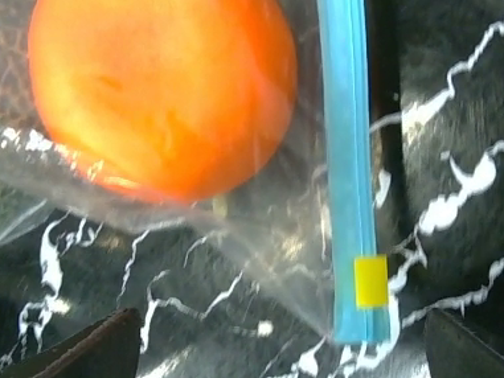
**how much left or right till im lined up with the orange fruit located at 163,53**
2.8 centimetres left

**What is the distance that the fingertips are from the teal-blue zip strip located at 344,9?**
Roughly 8.9 centimetres

